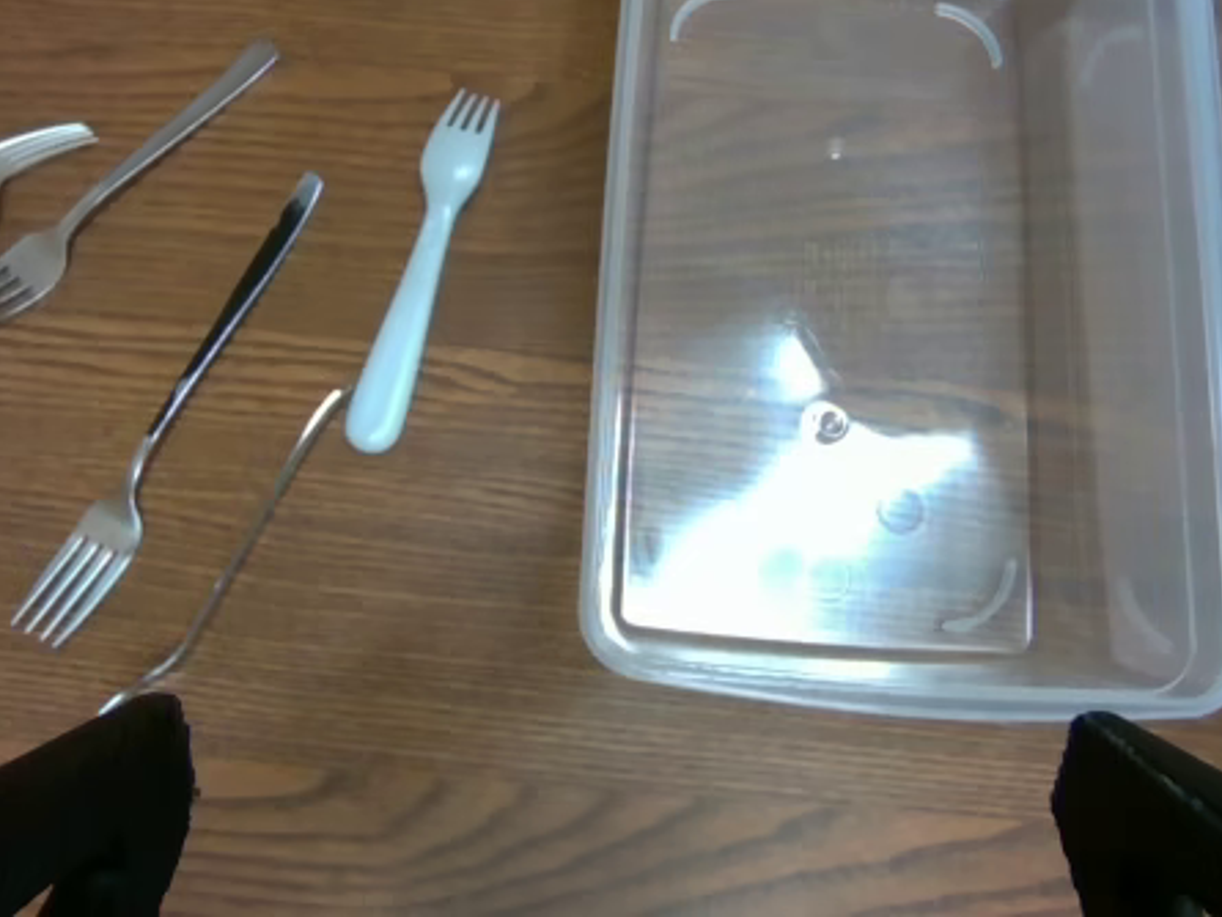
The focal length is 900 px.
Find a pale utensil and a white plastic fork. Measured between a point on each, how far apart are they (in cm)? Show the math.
Pale utensil: at (17, 152), depth ≈ 36.2 cm
White plastic fork: at (451, 163), depth ≈ 36.8 cm
Offset across the image ≈ 17.7 cm
Depth offset = 36.8 - 36.2 = 0.6 cm
Distance = sqrt(offset across the image^2 + depth offset^2) = sqrt(17.7^2 + 0.6^2) = 17.7 cm
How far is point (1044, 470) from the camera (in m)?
0.353
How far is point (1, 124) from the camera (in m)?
0.370
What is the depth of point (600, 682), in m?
0.329
